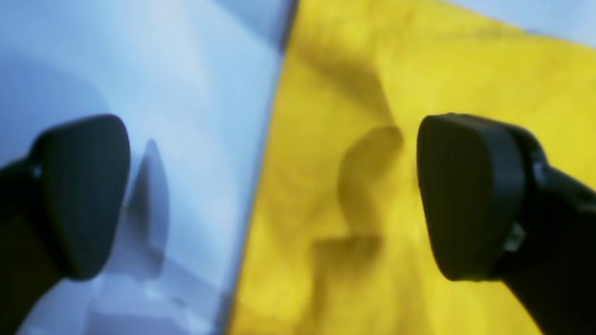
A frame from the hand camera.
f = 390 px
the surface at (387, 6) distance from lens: 154 millimetres.
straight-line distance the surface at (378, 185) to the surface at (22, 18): 157 millimetres.
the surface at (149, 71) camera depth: 150 millimetres.
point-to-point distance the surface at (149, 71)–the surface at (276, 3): 58 millimetres.
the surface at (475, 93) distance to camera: 155 millimetres.
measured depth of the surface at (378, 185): 150 millimetres.
